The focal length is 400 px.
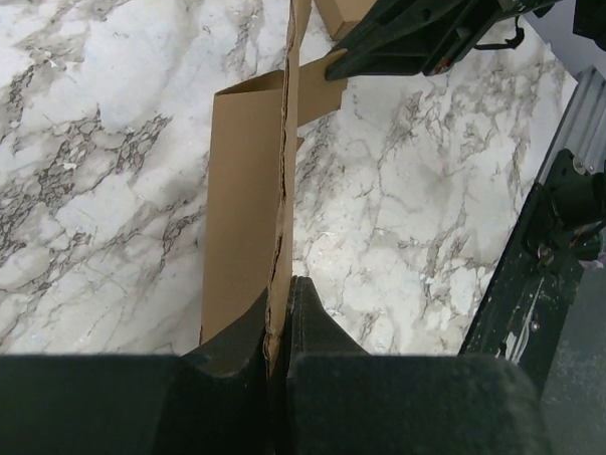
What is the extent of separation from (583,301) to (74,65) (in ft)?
2.135

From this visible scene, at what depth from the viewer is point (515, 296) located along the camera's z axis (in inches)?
18.79

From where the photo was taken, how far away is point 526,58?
60.5 cm

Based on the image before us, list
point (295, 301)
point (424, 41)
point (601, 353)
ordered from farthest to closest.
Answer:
point (601, 353)
point (424, 41)
point (295, 301)

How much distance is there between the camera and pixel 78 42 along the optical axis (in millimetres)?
332

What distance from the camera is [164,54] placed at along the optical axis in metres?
0.361

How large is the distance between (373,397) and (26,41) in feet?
1.299

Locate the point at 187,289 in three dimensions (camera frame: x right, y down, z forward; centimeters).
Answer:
(-9.4, 5.1, 32.2)

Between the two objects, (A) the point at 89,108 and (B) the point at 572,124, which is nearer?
(A) the point at 89,108

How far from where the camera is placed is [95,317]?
290mm

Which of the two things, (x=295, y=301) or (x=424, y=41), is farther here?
(x=424, y=41)

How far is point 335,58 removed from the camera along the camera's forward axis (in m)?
0.297

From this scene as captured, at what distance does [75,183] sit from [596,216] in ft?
1.900

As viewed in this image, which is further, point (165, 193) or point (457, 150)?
point (457, 150)

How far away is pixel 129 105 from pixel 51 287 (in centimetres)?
16.0

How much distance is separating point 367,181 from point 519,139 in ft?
0.922

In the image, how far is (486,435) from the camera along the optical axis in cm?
2.9

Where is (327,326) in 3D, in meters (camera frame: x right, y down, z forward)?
(0.006, 0.024, 0.094)

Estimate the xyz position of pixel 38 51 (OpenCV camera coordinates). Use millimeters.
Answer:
(-210, -140, 317)

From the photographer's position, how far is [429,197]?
456mm

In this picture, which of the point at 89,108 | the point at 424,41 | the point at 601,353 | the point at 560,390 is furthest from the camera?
the point at 601,353

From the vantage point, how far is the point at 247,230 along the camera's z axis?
209 mm

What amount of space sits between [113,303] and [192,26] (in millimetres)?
265
